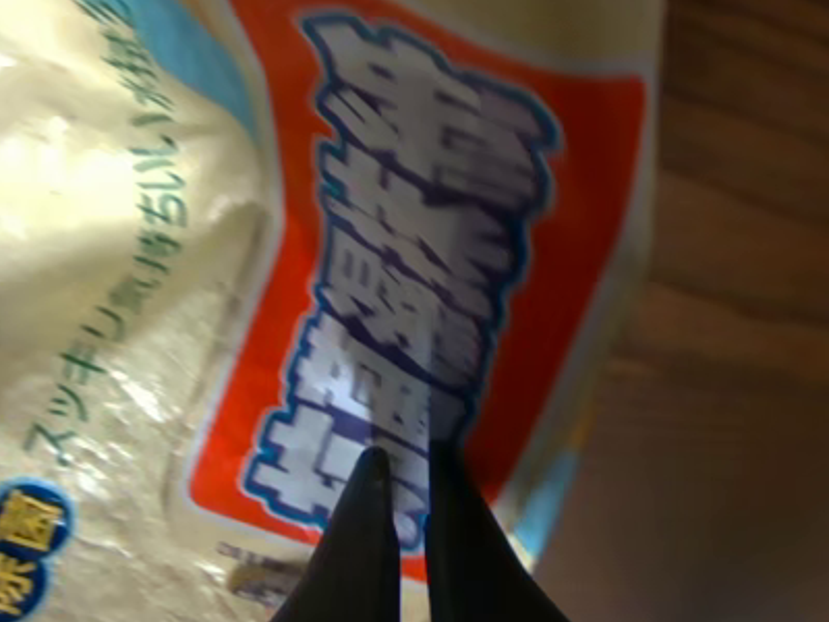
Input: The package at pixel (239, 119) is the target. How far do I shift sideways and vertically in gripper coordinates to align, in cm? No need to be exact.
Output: 3 cm to the left / 4 cm up.
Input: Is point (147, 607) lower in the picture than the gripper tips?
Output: Yes.
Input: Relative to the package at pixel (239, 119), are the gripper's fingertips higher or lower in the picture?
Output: Lower.
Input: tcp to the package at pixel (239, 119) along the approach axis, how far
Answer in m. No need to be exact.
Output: 0.04 m.
